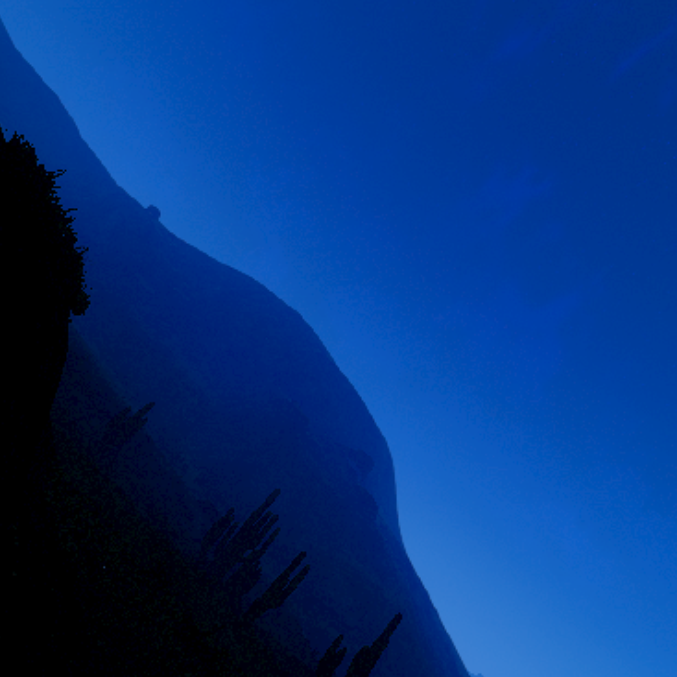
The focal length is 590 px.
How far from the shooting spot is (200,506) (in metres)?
47.1

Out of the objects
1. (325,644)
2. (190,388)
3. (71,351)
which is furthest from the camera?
(190,388)

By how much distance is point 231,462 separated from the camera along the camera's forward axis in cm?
6598

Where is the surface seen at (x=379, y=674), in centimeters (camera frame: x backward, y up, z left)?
(-5389, -2965, -336)

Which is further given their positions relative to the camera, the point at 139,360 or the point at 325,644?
the point at 139,360

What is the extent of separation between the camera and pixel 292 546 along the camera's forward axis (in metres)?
61.0

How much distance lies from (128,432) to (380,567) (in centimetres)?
4735

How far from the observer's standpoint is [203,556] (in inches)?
1200

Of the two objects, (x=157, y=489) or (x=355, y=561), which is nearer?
(x=157, y=489)

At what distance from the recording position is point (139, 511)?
26368 mm

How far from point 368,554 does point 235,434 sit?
68.7 ft

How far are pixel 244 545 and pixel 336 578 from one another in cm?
3297

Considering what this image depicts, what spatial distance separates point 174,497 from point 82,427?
1014 centimetres

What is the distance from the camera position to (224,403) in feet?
256

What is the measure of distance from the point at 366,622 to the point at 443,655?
25.9m

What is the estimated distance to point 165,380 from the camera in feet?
226

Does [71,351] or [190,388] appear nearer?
[71,351]

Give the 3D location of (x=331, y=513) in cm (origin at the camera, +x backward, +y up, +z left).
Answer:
(-7015, -2065, 108)

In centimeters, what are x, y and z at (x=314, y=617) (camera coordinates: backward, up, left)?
(-5457, -2531, 235)

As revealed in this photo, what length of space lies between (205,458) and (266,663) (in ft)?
153

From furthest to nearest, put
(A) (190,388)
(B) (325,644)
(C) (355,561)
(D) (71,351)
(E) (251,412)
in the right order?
(E) (251,412) > (A) (190,388) > (C) (355,561) > (B) (325,644) > (D) (71,351)

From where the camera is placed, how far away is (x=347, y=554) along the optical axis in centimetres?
6671

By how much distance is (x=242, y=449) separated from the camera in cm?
6934
